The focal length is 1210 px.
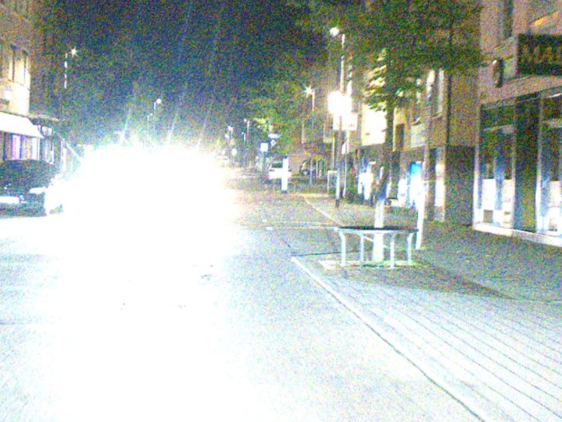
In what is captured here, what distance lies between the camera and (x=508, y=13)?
28785mm

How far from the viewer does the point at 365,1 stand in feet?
61.4

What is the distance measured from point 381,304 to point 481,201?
1672 centimetres

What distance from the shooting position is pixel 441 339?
11.2 meters

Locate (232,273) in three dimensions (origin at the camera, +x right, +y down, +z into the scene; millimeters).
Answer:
(-721, 885, 18047)

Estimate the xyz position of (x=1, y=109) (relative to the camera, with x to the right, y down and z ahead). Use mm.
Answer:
(-11400, -3967, 48945)

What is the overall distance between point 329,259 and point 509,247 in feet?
17.3

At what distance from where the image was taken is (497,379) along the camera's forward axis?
9196 mm

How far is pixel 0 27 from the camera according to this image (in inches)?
1899

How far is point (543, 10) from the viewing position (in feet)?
83.4

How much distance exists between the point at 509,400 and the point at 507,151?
2131 cm

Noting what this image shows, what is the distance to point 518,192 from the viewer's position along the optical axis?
27255 millimetres

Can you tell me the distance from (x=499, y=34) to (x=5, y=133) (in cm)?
2387

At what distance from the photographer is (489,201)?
29.7 metres

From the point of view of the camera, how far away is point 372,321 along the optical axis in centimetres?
1243

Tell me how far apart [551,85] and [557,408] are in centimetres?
1731

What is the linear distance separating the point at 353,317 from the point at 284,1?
7510 millimetres

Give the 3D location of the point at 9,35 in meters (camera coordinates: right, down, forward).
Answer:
(-11.28, -6.93, 49.69)
